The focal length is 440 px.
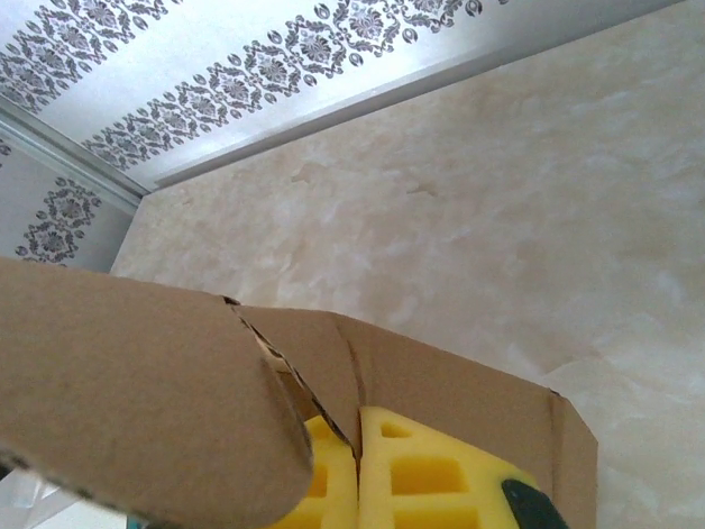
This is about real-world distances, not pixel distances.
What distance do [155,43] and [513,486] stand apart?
0.53 m

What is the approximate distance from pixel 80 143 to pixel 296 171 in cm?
39.3

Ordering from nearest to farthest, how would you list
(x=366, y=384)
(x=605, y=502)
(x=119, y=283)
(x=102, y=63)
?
1. (x=119, y=283)
2. (x=366, y=384)
3. (x=605, y=502)
4. (x=102, y=63)

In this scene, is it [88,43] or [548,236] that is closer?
[548,236]

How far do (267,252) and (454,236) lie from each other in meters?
0.20

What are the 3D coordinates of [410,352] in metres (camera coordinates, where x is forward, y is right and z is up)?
(0.112, 0.015, -0.022)

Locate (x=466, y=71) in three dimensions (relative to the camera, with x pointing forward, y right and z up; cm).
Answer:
(40.2, 10.4, 17.6)

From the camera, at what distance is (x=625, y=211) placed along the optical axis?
26.1 cm

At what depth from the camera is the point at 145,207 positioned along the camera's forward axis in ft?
2.22

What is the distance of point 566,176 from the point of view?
294 millimetres

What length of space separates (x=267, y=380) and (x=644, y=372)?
22.2 centimetres

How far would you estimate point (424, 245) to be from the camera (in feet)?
1.10

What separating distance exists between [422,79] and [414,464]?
419 millimetres

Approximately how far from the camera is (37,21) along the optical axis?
18.38 inches

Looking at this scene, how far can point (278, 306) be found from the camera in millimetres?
397

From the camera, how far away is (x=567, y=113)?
31.6 centimetres

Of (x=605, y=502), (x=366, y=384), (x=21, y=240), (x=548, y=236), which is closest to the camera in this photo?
(x=366, y=384)

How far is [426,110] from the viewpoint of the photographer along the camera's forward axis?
1.327 feet

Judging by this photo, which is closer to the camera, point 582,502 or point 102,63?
point 582,502

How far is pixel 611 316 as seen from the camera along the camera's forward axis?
0.24m

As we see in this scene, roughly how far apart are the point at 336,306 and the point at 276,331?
0.912ft

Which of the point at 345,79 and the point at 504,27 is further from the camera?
the point at 345,79

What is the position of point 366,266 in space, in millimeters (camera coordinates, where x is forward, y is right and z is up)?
(359, 11, -2)
